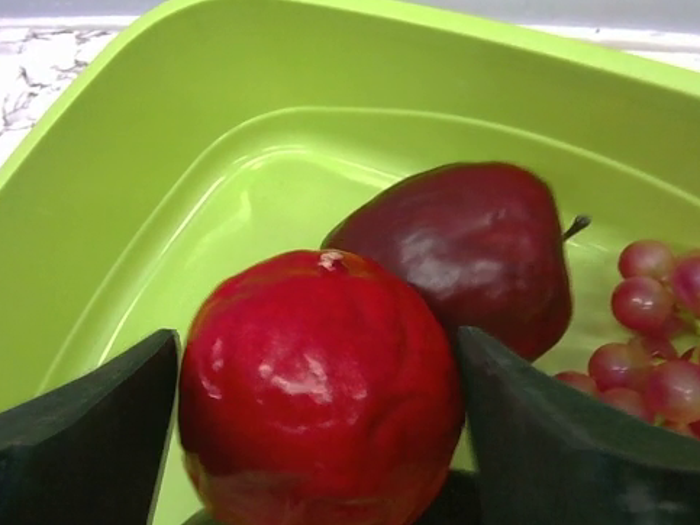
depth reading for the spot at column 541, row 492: 87 millimetres
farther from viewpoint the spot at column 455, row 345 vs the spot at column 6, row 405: the spot at column 6, row 405
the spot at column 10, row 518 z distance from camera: 71 millimetres
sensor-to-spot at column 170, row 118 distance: 252 millimetres
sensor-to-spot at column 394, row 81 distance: 225 millimetres
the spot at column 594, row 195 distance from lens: 213 millimetres
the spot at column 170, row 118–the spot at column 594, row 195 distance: 180 millimetres
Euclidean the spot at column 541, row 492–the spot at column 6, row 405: 232 millimetres
